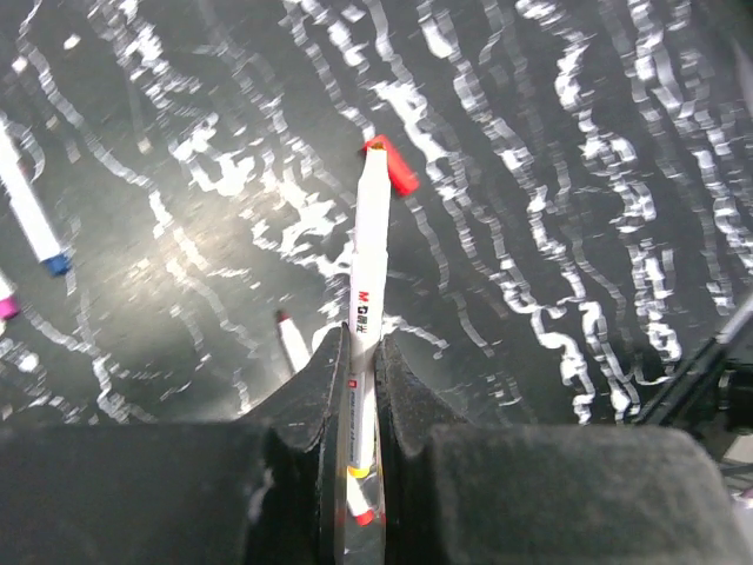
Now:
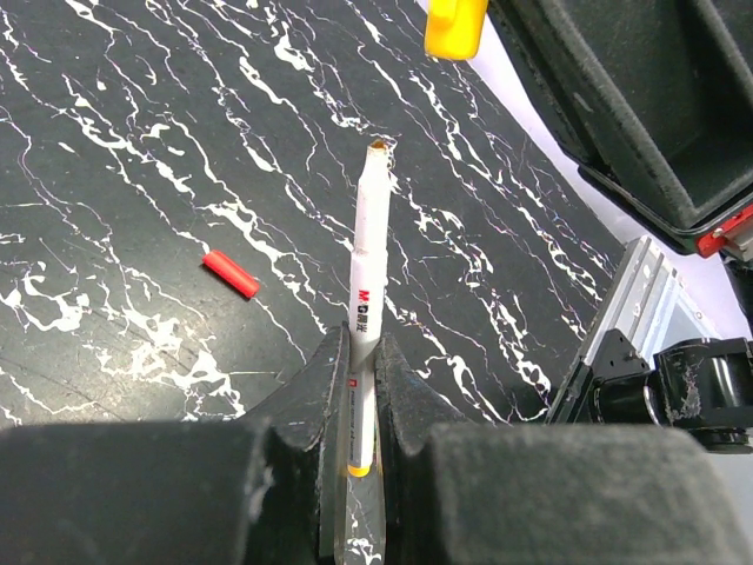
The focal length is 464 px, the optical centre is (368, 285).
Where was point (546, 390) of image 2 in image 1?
[673, 358]
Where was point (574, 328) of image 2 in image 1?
[719, 301]
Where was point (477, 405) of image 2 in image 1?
[599, 357]
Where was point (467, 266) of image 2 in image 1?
[623, 208]
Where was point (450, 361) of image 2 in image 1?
[581, 307]
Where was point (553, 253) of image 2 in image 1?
[718, 212]
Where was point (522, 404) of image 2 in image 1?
[645, 367]
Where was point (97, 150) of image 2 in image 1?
[272, 1]
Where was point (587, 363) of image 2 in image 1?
[722, 341]
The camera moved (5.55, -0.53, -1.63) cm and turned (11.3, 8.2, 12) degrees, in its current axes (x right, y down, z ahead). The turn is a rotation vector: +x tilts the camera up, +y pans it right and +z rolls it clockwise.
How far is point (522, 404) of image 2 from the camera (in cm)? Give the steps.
In image 1: (645, 367)
Lens distortion: small
Without the rotation = (645, 367) rotated by (-11.3, -8.2, -12) degrees = (591, 403)
Disparity in x = 591 - 522 = 69 px
Pixels from centre = 591 - 368 = 223 px
Depth = (focal length * move right - pixels from centre * move ahead) / disparity = (464 * 5.55 - 223 * (-1.63)) / 69 = (2575.2 - (-363.49)) / 69 = 2938.69 / 69 = 42.6 cm
